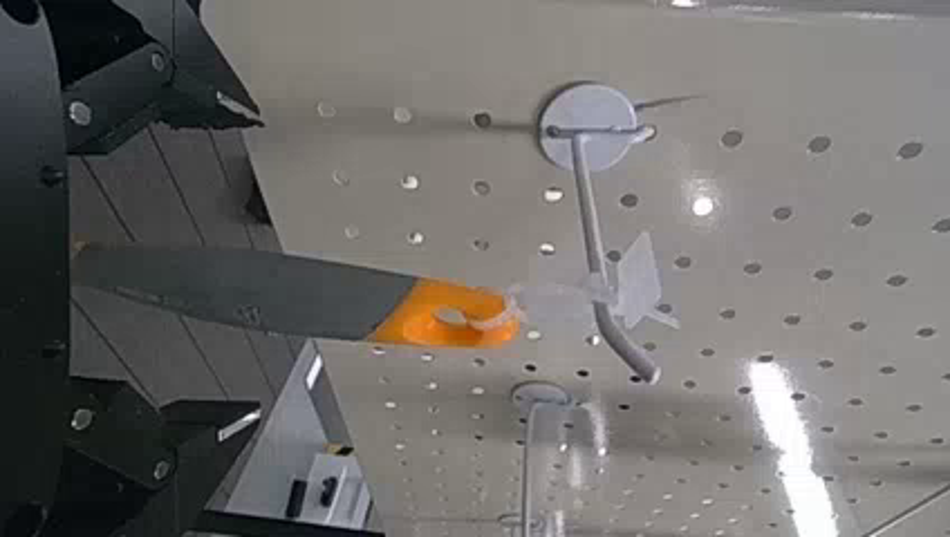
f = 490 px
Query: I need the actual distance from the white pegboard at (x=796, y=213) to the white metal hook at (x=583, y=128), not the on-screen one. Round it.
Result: 9 centimeters
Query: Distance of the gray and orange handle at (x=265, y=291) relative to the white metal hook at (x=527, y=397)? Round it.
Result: 20 centimeters
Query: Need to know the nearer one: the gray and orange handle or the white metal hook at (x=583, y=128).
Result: The gray and orange handle
